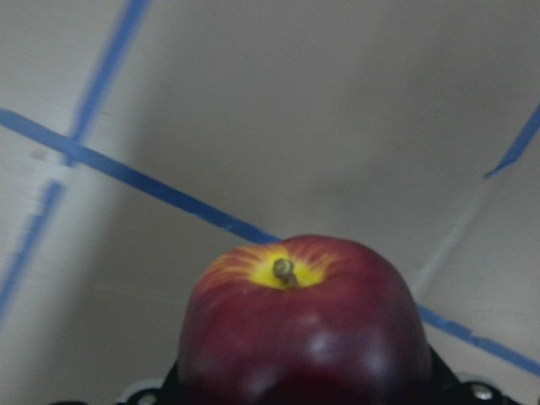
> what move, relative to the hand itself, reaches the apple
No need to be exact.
Roughly 0in left, 1in up and 1in back.
